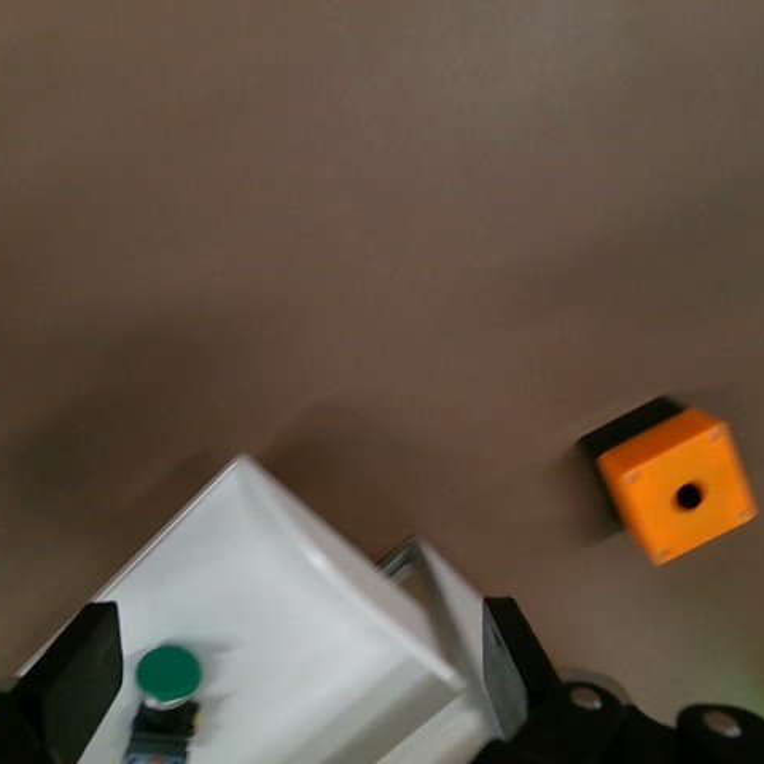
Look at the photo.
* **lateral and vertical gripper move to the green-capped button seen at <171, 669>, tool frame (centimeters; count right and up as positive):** (-9.1, -13.6)
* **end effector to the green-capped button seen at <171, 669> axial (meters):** 0.194
